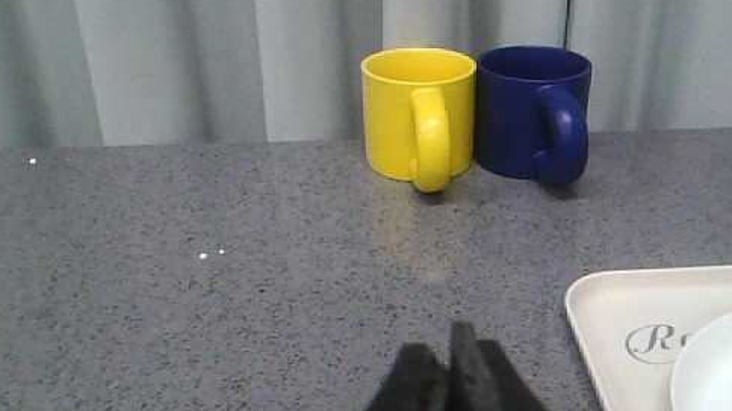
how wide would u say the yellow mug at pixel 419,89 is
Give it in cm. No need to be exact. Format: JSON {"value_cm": 8}
